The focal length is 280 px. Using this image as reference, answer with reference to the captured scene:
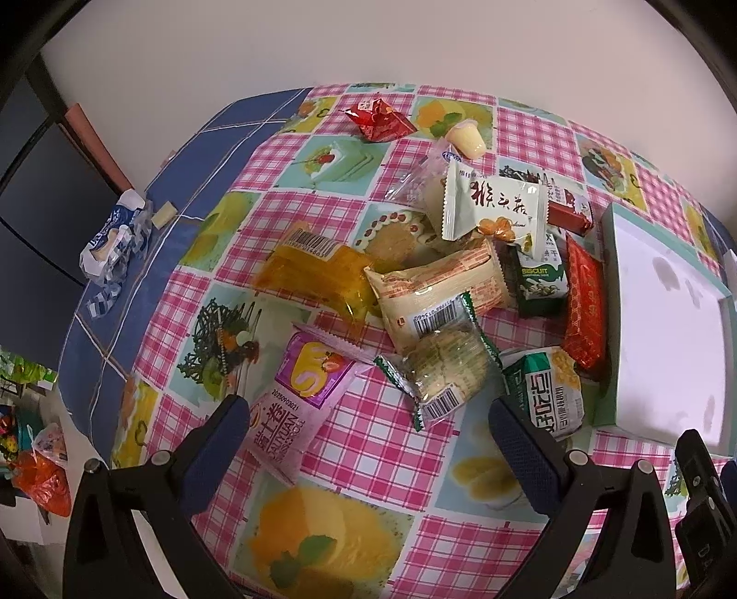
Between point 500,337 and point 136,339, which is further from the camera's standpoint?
point 136,339

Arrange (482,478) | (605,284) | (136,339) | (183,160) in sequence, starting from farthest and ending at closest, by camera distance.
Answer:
1. (183,160)
2. (136,339)
3. (605,284)
4. (482,478)

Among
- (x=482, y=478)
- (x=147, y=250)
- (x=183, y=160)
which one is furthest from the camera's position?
(x=183, y=160)

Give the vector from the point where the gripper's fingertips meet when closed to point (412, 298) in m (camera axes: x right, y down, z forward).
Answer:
(0.028, -0.045, 0.040)

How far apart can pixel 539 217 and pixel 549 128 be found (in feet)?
0.828

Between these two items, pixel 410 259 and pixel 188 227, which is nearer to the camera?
pixel 410 259

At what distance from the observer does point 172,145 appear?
0.627 metres

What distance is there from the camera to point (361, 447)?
180 millimetres

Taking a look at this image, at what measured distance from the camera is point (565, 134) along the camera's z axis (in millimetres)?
270

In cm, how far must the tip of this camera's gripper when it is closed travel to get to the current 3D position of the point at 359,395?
6.8

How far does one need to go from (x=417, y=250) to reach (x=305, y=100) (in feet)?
1.285

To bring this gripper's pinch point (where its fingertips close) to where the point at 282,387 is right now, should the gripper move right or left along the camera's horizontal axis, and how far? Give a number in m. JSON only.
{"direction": "left", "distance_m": 0.052}

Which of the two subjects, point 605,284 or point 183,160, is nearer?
point 605,284

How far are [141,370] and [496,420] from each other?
31.6 centimetres

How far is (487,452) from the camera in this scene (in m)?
0.167

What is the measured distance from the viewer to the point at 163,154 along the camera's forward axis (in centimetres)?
67.3

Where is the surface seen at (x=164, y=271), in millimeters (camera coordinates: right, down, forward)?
(-244, -54, 273)

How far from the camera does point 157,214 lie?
0.305m

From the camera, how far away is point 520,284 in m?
0.192

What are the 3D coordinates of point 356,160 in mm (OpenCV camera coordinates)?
(-13, -182, 295)

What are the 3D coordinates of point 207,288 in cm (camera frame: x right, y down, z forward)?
(-16.1, -2.8, 25.1)

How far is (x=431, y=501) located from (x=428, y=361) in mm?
98

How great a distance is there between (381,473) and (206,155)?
52.1cm

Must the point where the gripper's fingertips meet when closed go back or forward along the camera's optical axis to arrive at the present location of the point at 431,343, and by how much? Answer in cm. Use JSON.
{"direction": "forward", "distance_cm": 3.7}

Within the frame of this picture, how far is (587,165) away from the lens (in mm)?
253

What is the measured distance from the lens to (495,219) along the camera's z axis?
181 mm

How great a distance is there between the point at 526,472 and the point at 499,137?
0.374 meters
